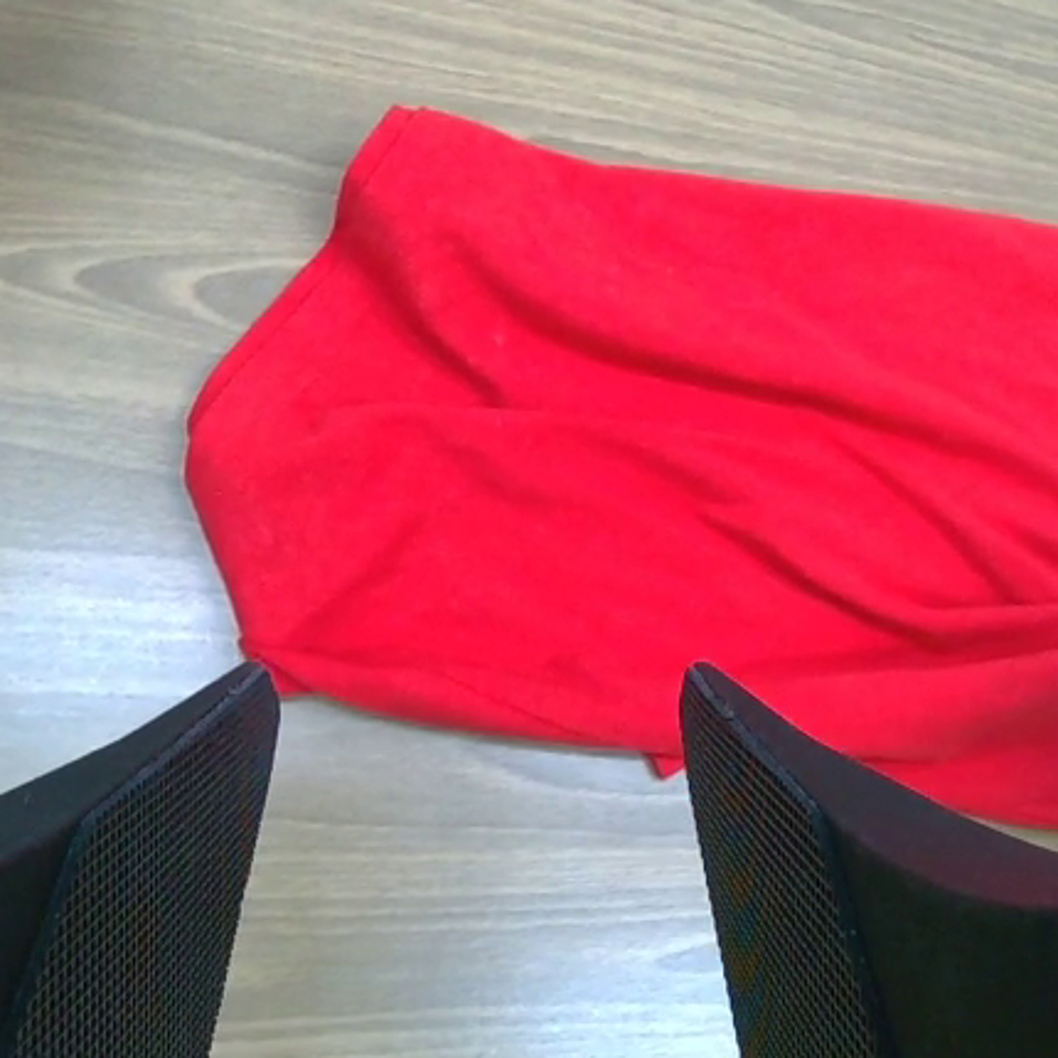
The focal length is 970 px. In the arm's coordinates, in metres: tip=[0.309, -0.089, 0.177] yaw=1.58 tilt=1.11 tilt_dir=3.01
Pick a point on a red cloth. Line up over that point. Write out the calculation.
Red cloth: pixel (581, 429)
Spot straight below the gripper: (350, 734)
Gap right in the picture: about 0.072 m
Gap up in the picture: about 0.103 m
Picture right, in the arm's axes = (cos(yaw), sin(yaw)) = (cos(1.58), sin(1.58)) = (-0.009, 1.000)
Picture up, in the arm's axes = (-sin(yaw), cos(yaw)) = (-1.000, -0.009)
Move = gap right * picture right + gap up * picture up = 0.072 * (-0.009, 1.000) + 0.103 * (-1.000, -0.009) = (-0.104, 0.071) m
Target = tip + move = (0.309, -0.089) + (-0.104, 0.071) = (0.205, -0.018) m
Length of the move = sqrt((-0.104)^2 + 0.071^2) = 0.126 m
Lined up before the move (within 0.02 m)? 0.126 >= 0.02, so no
